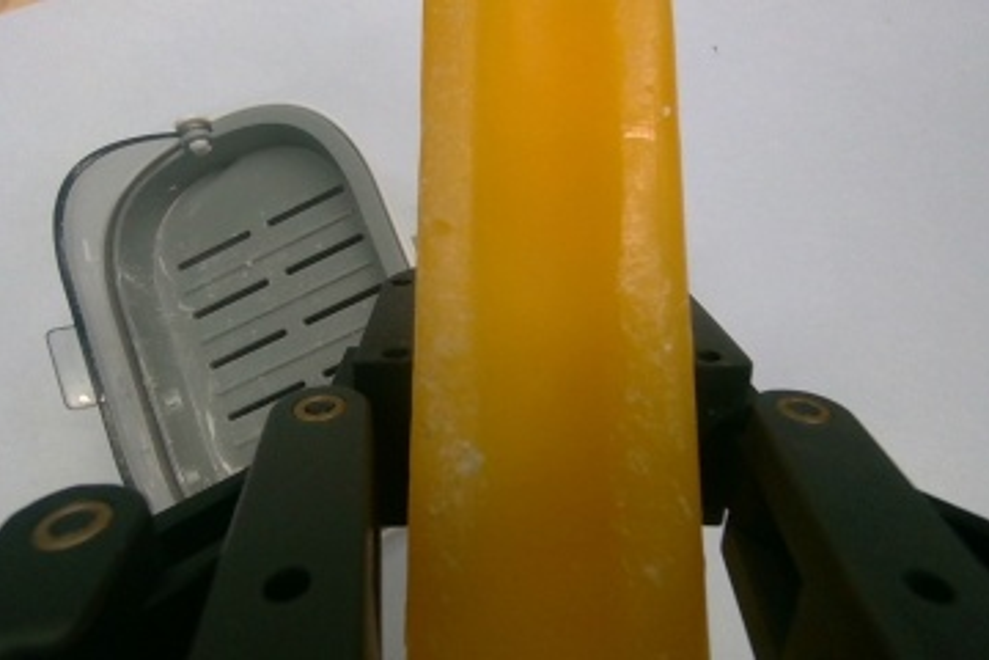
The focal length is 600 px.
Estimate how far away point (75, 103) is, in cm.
21.5
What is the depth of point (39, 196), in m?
0.206
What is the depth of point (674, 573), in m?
0.069
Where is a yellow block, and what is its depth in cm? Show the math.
Pixel: (556, 559)
Endpoints: (418, 329), (688, 329)
Size in pixels = 688 − 418 = 270 px
True size ≈ 3.4 cm
Depth = focal length × true size ÷ size in pixels = 600 × 3.4 ÷ 270 = 7.6 cm
